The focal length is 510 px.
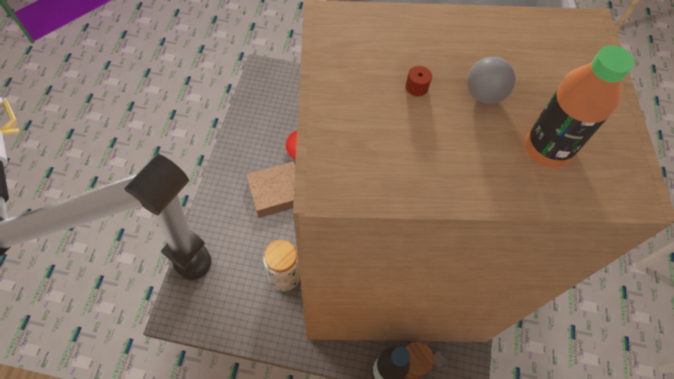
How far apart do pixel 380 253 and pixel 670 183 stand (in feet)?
6.70

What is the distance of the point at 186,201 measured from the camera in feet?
6.66

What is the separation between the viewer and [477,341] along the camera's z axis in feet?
3.62

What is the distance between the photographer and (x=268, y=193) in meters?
1.20

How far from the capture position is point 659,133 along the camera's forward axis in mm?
2252

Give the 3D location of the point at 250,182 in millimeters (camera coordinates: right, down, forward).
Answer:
(-206, -17, 1213)

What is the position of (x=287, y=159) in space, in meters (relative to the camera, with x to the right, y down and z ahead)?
(-0.126, -0.076, 1.295)

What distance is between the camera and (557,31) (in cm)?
63.9

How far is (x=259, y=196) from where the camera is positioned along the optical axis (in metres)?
1.20

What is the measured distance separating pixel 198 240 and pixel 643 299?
169.5 centimetres

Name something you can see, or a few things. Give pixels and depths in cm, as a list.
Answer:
- cylinder (419, 359): 101.3 cm
- gear (418, 80): 56.7 cm
- ball (491, 80): 54.2 cm
- bottle (392, 364): 88.8 cm

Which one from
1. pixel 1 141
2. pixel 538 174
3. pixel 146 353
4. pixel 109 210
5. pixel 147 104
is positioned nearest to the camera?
pixel 538 174

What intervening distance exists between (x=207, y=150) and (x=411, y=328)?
4.637 ft

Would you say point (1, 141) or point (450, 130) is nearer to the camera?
point (450, 130)

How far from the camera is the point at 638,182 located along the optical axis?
0.54m

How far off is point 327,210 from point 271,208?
27.38 inches

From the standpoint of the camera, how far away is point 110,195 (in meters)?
0.75

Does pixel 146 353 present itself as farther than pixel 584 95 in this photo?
Yes
